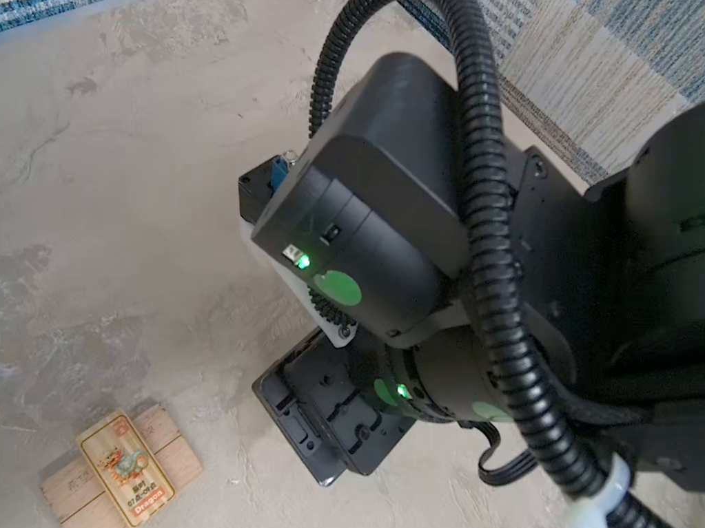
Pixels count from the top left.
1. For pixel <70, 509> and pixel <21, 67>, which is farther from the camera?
pixel <21, 67>
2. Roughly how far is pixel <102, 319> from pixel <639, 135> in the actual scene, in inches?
approx. 21.9 inches
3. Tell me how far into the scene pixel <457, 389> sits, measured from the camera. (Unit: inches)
approx. 6.5 inches
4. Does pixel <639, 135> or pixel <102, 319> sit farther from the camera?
pixel <639, 135>
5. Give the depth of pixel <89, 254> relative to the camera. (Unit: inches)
approx. 13.7 inches
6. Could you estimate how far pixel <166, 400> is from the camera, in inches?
approx. 12.3 inches
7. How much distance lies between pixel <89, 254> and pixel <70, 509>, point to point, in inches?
approx. 6.5 inches
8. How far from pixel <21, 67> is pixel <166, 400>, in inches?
approx. 11.8 inches
